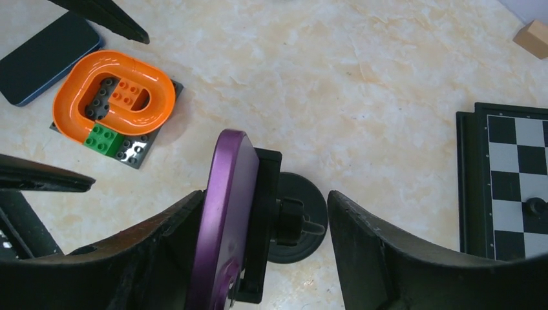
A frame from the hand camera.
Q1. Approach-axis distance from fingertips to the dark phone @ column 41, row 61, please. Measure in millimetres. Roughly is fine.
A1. 261

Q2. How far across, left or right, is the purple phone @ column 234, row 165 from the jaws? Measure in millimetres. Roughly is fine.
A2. left by 9

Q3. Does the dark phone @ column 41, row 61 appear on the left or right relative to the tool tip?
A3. left

